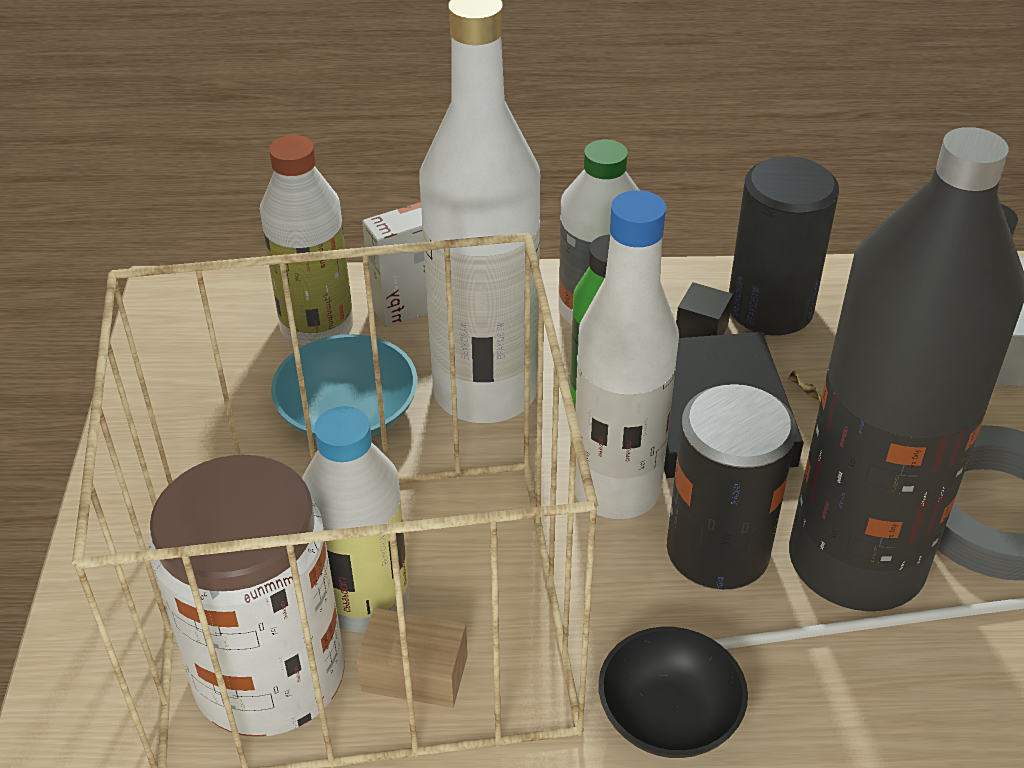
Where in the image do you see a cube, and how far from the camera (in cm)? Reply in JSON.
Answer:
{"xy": [703, 311], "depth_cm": 96.2}

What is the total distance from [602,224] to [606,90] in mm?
1807

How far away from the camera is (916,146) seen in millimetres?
2514

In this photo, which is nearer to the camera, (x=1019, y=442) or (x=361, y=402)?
(x=1019, y=442)

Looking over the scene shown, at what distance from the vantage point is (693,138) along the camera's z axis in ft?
8.32

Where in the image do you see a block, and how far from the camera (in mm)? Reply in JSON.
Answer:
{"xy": [426, 654], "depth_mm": 748}

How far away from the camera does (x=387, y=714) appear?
2.487 ft

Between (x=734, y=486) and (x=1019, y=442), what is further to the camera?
(x=1019, y=442)

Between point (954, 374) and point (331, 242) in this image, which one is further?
point (331, 242)

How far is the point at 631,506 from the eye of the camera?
85.5 cm

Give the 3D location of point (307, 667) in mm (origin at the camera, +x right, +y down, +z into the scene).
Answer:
(-112, 155, 717)

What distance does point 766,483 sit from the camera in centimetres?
75.1

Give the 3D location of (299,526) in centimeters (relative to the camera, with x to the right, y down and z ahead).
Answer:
(-10.8, 7.2, 66.6)

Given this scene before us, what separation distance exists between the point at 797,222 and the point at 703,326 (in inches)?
4.17

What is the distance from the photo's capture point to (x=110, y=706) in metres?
0.76

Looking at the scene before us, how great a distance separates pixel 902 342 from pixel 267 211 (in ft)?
1.49

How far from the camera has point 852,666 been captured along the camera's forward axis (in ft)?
2.56

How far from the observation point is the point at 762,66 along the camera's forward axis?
272.6cm

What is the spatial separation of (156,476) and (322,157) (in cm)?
168.3
